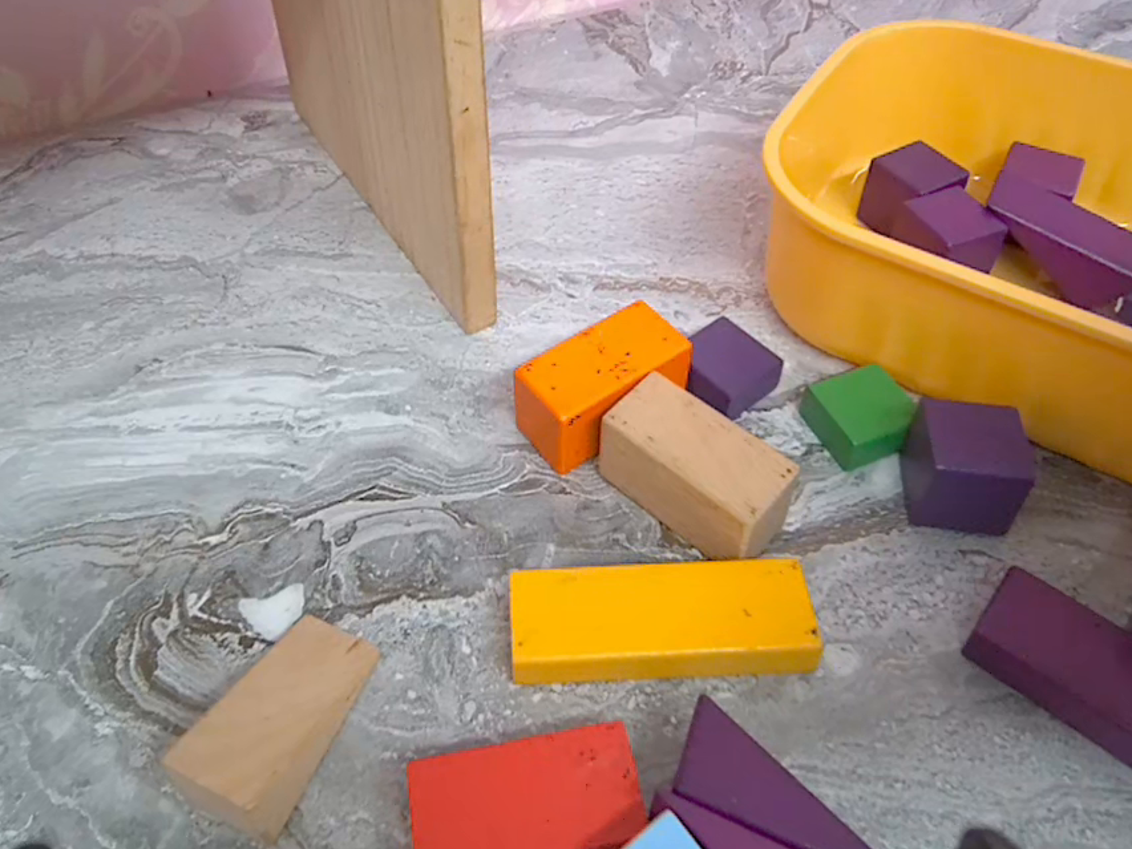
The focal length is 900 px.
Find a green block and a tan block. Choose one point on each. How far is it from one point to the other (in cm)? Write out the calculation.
Green block: at (858, 408), depth ≈ 31.8 cm
Tan block: at (682, 459), depth ≈ 28.6 cm
Offset in the image plane ≈ 7.0 cm
Depth offset = 31.8 − 28.6 = 3.2 cm
Straight-line distance = √(offset in the image plane² + depth offset²) = √(7.0² + 3.2²) = 7.7 cm
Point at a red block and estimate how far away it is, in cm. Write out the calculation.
Location: (522, 812)
Edges: (412, 833), (639, 788)
Size in pixels = √((639 − 412)² + (833 − 788)²) = 231 px
Physical size ≈ 5.9 cm
Depth = focal length × physical size ÷ size in pixels = 900 × 5.9 ÷ 231 = 23.0 cm
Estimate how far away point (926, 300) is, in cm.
30.0
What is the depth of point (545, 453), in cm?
32.2
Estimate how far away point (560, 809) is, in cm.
23.1
